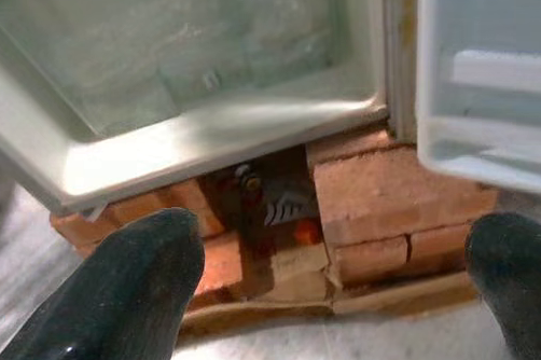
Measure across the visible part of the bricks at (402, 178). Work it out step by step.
Physical size ≈ 10.7 cm
Edge pixels: (397, 148), (413, 231)
Size in the image = √((413 − 397)² + (231 − 148)²) = 85 px
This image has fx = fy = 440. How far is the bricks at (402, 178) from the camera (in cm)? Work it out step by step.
Depth = focal length × physical size / size in the image = 440 × 10.7 / 85 = 55.4 cm
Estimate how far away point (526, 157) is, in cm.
36.7
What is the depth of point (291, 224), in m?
0.748
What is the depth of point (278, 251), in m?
0.727
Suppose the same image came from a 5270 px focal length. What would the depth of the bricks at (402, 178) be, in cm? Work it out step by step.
Depth = focal length × physical size / size in the image = 5270 × 10.7 / 85 = 663.4 cm
